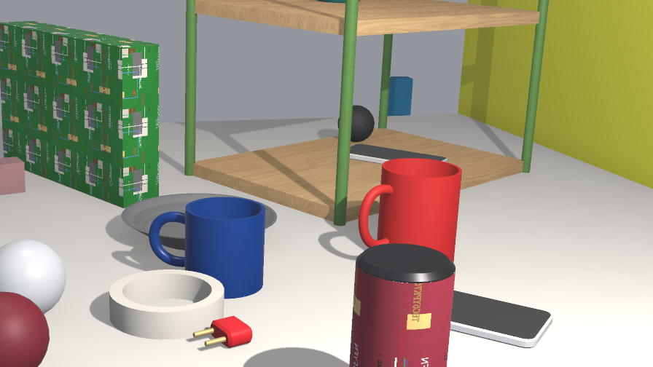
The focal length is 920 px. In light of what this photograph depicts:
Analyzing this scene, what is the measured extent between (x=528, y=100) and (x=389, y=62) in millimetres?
268

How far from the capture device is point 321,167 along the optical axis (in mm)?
1257

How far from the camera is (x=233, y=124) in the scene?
1.587m

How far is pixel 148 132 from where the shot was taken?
42.91 inches

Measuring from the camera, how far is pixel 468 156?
136.5 centimetres

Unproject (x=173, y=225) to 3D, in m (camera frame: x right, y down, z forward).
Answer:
(-0.171, 0.047, 1.023)

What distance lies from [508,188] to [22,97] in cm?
66.3

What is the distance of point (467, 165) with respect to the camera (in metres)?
1.307

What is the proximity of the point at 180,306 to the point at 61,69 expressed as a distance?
1.608 ft

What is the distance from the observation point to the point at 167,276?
2.710 ft

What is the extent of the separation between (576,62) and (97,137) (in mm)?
765

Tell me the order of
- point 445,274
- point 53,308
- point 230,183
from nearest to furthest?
point 445,274
point 53,308
point 230,183

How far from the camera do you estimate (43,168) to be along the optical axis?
119.6 cm

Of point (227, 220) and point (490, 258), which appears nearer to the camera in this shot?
point (227, 220)

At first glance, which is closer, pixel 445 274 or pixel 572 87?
pixel 445 274

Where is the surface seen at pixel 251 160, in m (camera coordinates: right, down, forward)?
(-0.104, -0.032, 1.274)

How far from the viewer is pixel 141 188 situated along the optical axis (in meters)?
1.100

